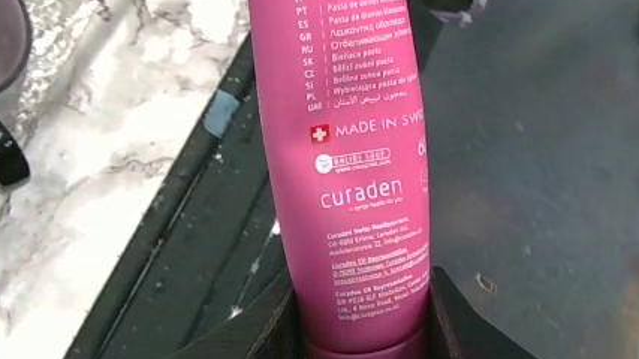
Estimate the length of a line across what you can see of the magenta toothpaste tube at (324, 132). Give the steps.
True size ≈ 3.1 cm
Edge pixels: (265, 140), (422, 119)
Size in pixels = √((422 - 265)² + (140 - 119)²) = 158 px
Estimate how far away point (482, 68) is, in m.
0.582
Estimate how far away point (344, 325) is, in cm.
11.8
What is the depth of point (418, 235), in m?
0.120
